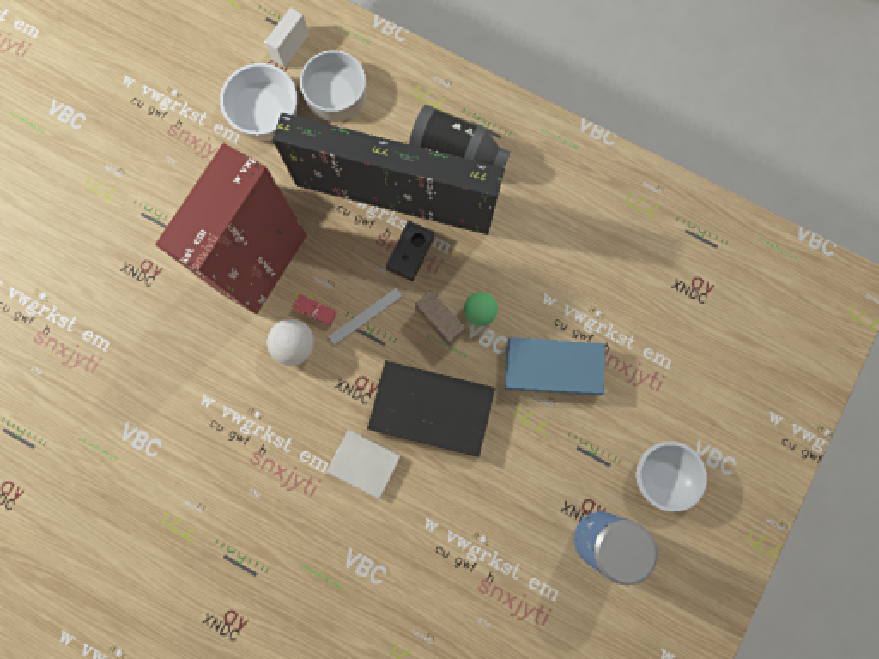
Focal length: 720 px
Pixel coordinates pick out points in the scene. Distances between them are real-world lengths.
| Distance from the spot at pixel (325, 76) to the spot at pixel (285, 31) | 7.3 centimetres |
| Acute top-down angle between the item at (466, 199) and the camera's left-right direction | 15° |
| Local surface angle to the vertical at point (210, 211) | 90° |
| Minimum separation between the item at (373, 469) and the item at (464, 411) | 1.0 centimetres |
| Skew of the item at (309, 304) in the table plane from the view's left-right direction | 25° |
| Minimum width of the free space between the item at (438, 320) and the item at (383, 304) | 2.5 centimetres |
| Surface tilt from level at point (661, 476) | 1° |
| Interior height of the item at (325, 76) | 2.8 centimetres |
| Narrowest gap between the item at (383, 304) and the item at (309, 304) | 0.9 centimetres |
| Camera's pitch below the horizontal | 80° |
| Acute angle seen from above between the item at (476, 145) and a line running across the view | 23° |
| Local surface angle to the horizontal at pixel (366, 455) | 0° |
